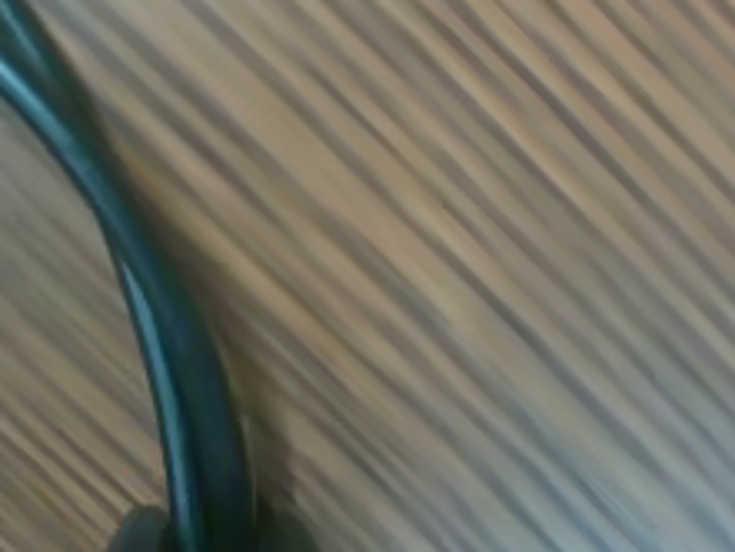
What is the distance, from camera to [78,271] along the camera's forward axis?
9.3 cm

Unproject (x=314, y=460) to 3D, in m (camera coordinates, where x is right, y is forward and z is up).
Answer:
(-0.005, 0.100, -0.016)

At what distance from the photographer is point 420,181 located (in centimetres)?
9.6

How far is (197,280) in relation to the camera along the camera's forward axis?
9.5cm

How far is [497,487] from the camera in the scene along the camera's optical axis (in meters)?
0.10

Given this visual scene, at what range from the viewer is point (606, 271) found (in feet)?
0.33

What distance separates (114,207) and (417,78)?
2.9cm

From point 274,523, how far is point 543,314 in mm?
30

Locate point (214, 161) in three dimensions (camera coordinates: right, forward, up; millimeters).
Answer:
(-14, 93, 10)

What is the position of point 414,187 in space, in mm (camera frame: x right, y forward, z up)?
(4, 96, 8)

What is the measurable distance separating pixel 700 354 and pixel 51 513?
6.0 centimetres

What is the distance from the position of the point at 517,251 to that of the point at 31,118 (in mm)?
44

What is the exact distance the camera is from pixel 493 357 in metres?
0.10

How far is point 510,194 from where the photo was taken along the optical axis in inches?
3.83

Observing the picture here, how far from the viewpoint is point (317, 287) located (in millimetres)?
97

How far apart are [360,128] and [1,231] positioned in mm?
33

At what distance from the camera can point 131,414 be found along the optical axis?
96 mm

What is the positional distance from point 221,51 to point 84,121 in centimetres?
1.3
